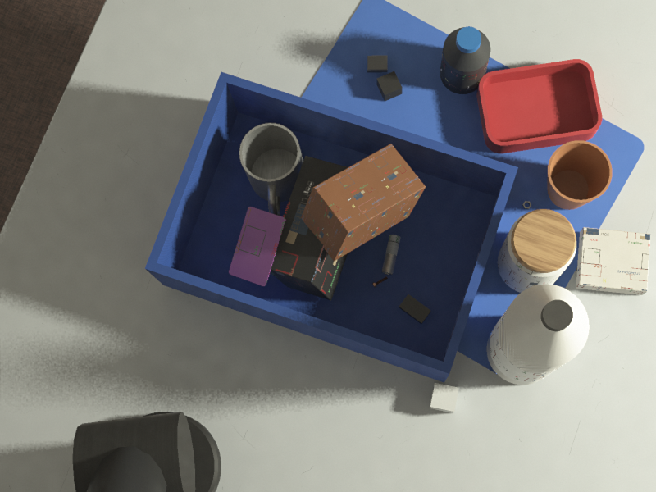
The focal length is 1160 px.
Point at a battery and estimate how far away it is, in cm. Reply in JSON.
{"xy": [391, 254], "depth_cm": 146.8}
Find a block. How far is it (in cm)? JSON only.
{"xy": [415, 308], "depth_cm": 145.6}
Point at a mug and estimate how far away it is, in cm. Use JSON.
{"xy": [271, 161], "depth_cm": 151.0}
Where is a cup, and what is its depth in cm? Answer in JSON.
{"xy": [577, 174], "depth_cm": 149.0}
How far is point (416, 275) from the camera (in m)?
1.475
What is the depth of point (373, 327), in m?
1.464
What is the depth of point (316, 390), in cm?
145.7
